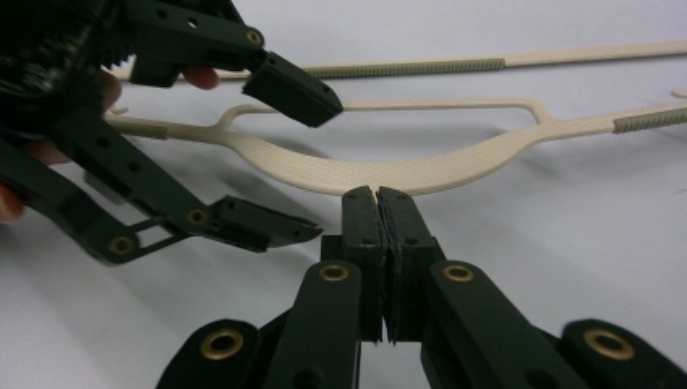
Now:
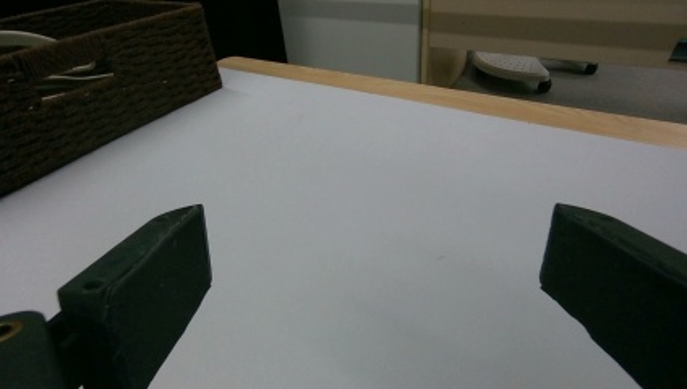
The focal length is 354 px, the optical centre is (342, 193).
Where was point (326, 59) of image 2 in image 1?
out of view
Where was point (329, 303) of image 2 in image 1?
[510, 252]
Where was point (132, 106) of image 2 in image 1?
out of view
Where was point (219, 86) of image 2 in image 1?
out of view
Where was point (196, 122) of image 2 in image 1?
out of view
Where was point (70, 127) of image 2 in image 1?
out of view
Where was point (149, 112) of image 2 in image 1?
out of view
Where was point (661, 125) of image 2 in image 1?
out of view
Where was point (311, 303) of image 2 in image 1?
[481, 250]
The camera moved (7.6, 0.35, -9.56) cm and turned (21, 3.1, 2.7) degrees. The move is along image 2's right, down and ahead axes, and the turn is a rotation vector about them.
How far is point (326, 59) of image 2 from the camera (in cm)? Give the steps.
In image 1: out of view, so can't triangulate
Estimated depth: about 174.7 cm
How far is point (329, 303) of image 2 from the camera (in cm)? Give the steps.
In image 1: (510, 252)
Lens distortion: small
Without the rotation = (510, 252) rotated by (-21, -3.1, -2.7) degrees = (514, 388)
Disparity in x = 514 - 329 = 185 px
Pixels from centre = 514 - 342 = 172 px
Depth = (focal length * move right - pixels from centre * move ahead) / disparity = (354 * 7.6 - 172 * (-9.56)) / 185 = (2690.4 - (-1644.32)) / 185 = 4334.72 / 185 = 23.4 cm
